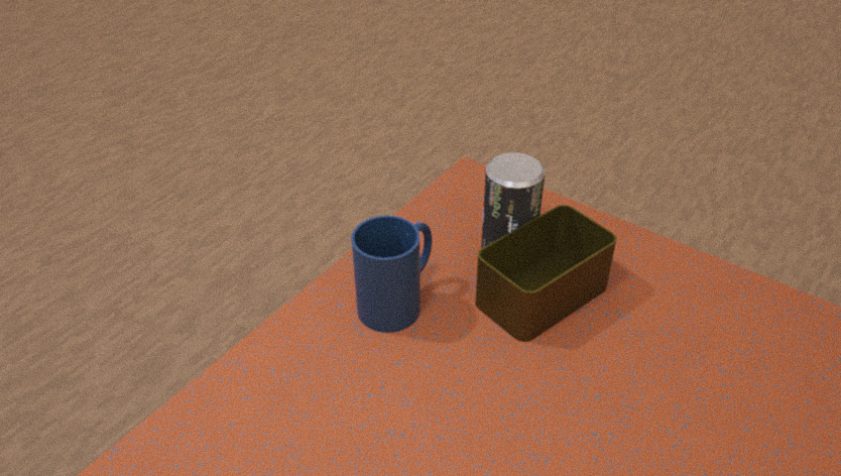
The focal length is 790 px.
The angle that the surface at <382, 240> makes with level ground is 90 deg.
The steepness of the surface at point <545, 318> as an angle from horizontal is 90 deg.
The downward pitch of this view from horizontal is 40 deg.
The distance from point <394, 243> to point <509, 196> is 13.6 cm.
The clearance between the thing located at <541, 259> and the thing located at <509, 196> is 0.4 cm.
